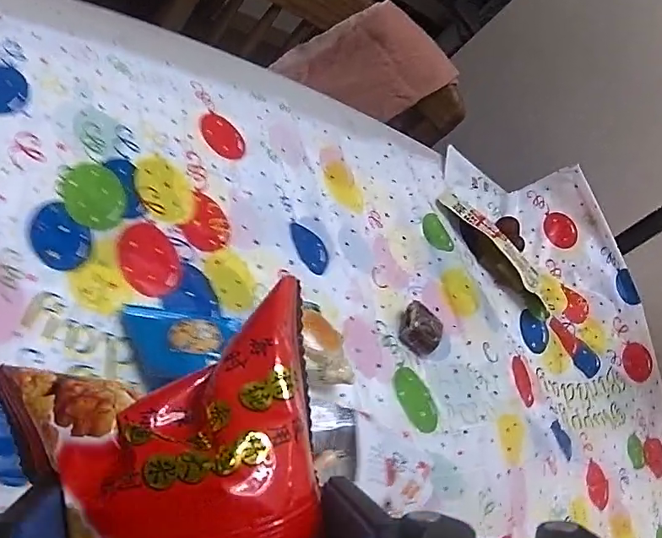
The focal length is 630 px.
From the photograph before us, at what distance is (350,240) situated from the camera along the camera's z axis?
20.40 inches

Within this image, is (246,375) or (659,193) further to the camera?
(659,193)

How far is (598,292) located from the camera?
2.342 feet

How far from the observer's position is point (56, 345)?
29.6 cm

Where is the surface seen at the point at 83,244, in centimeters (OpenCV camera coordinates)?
(-14.1, -1.6, 34.1)

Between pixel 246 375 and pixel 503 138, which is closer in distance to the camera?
pixel 246 375

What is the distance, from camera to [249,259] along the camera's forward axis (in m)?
0.425

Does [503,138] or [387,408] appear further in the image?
[503,138]

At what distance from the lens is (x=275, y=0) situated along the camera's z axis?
80.5cm

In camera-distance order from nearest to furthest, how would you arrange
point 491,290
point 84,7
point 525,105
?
point 84,7 → point 491,290 → point 525,105

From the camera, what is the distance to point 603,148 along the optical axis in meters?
0.957

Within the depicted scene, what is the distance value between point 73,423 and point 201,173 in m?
0.327

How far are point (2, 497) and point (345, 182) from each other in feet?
1.324

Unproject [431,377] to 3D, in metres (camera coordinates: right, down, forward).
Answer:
(0.082, 0.085, 0.495)

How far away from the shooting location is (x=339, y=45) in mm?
864

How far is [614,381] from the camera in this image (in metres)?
0.674

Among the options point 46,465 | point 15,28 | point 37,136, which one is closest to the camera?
point 46,465

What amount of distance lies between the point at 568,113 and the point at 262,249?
31.00 inches

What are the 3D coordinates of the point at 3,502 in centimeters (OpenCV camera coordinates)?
(-14.1, 10.1, 23.5)

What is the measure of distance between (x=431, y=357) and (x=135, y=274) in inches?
10.20

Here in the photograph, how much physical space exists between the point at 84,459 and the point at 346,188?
1.470 feet

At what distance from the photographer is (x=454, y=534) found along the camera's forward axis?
3.86 inches

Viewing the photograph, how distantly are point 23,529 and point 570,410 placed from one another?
0.614 m
